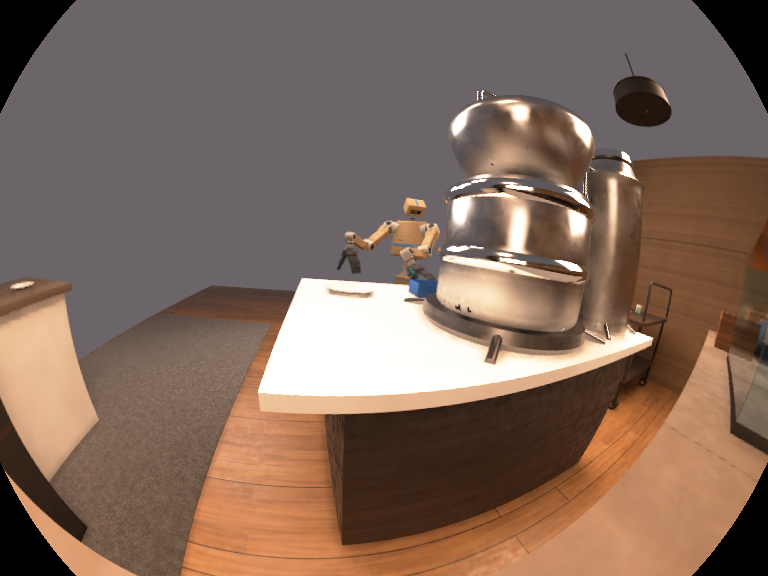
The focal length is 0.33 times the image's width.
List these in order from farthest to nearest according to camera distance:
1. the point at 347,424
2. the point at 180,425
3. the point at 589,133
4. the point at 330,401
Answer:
the point at 180,425 > the point at 589,133 > the point at 347,424 > the point at 330,401

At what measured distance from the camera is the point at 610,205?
2.611ft

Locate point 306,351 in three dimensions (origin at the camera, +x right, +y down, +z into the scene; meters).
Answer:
(-0.174, 0.143, 0.542)

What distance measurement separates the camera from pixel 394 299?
1203 mm

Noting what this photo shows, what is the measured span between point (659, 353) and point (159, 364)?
5426 millimetres

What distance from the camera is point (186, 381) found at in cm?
143.1

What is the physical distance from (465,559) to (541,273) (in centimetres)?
112.4

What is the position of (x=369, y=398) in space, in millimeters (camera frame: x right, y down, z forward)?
(-25, 189, 407)

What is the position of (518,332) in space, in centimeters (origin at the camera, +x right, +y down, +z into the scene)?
(37.9, 12.5, 64.1)

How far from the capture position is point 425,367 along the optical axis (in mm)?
532

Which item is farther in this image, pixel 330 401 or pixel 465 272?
pixel 465 272

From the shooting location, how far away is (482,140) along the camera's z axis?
0.708m

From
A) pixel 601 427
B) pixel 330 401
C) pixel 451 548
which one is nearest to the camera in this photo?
pixel 330 401

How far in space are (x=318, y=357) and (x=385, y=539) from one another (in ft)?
2.893

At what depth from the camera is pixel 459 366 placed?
0.547m

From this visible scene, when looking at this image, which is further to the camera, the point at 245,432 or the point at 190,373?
the point at 190,373

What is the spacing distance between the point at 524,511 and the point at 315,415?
1.360m

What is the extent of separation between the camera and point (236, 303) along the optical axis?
362.9cm

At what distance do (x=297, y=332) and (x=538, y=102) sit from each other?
0.999m

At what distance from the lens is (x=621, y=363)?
84.6cm

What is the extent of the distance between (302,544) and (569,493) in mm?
1336

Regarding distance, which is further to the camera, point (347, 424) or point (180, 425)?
point (180, 425)

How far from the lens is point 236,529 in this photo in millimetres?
560
